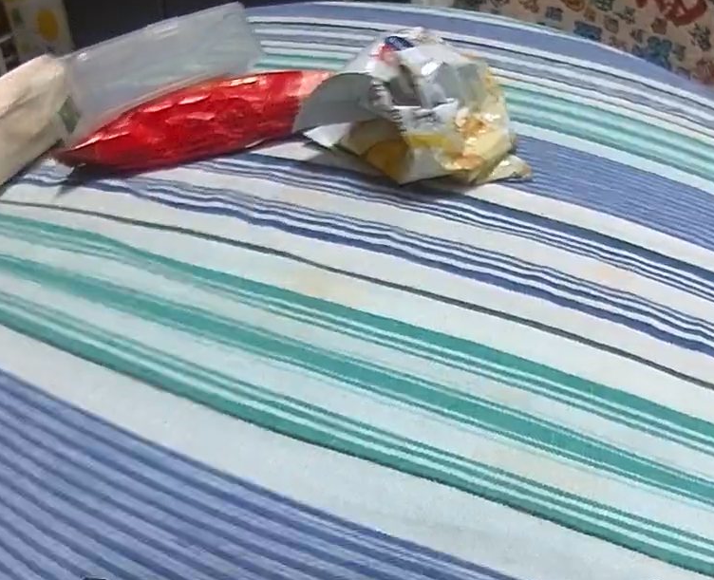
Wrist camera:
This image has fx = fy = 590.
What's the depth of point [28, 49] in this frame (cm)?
Roughly 147.0 cm
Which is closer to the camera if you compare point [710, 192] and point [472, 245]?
Point [472, 245]
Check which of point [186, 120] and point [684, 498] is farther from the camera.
Point [186, 120]
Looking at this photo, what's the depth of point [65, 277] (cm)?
Roughly 18.7 cm
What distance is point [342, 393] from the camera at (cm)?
Roughly 14.4 cm
